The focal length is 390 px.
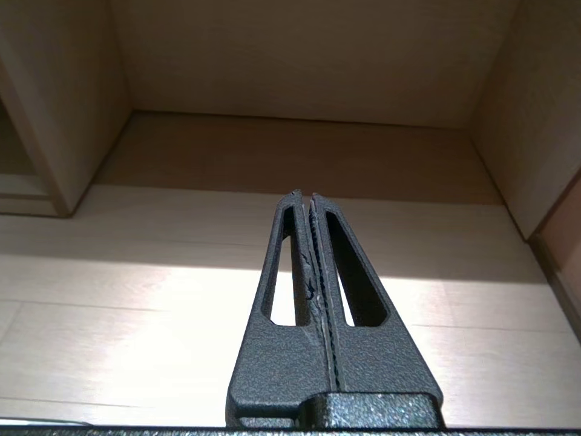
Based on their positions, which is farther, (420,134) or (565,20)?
(420,134)

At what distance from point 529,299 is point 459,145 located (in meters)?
0.599

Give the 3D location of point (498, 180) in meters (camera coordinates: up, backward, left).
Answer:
(0.110, -1.158, -0.610)

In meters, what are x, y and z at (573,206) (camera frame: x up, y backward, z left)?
(0.025, -0.882, -0.630)

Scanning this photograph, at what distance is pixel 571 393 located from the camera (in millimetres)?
755

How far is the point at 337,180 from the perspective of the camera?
116.1 centimetres

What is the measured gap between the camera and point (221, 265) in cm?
92.5

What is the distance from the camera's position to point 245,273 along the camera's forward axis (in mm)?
913

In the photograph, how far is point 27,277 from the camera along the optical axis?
865mm

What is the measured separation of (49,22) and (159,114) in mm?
518

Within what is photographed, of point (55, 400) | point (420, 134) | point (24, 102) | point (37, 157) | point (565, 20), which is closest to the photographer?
point (55, 400)

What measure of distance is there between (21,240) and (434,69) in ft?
4.183

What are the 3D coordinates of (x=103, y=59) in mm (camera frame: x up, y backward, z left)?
(457, -1104, 541)

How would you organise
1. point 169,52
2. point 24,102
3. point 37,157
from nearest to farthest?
point 24,102 → point 37,157 → point 169,52

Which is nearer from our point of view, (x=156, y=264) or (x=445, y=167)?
(x=156, y=264)

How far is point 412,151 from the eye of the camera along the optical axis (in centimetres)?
128.4

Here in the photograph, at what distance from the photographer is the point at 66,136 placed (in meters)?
0.940

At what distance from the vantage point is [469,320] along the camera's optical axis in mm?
857

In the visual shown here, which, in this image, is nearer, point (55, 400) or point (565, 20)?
point (55, 400)

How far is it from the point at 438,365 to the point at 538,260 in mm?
420

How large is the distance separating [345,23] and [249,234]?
0.693 meters

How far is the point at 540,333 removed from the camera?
0.843 meters

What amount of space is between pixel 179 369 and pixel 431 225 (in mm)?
721
